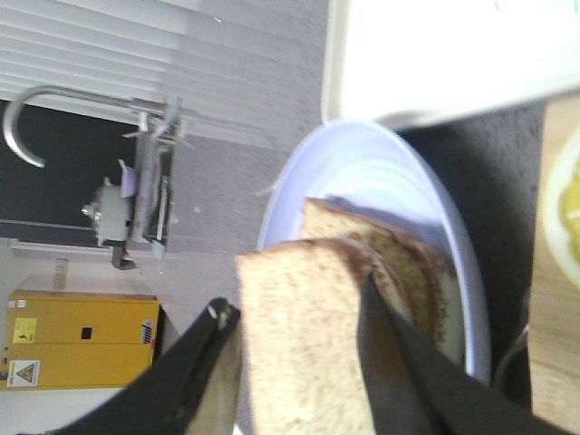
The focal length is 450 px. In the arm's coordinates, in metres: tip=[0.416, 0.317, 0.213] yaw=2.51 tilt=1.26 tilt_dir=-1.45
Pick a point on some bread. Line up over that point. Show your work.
Bread: at (301, 285)
Where the gripper would land: (521, 342)
Gap right in the picture ≈ -0.067 m
Gap up in the picture ≈ 0.030 m
Picture right, in the arm's axes = (cos(yaw), sin(yaw)) = (cos(2.51), sin(2.51)) = (-0.807, 0.590)
Picture up, in the arm's axes = (-sin(yaw), cos(yaw)) = (-0.590, -0.807)
Move = gap right × picture right + gap up × picture up = -0.067 × (-0.807, 0.590) + 0.030 × (-0.590, -0.807) = (0.036, -0.064) m
Target = tip + move = (0.416, 0.317) + (0.036, -0.064) = (0.452, 0.253) m
Length of the move = √(0.036² + (-0.064)²) = 0.073 m
Lined up to begin with (within 0.02 m)? 0.073 ≥ 0.02, so no
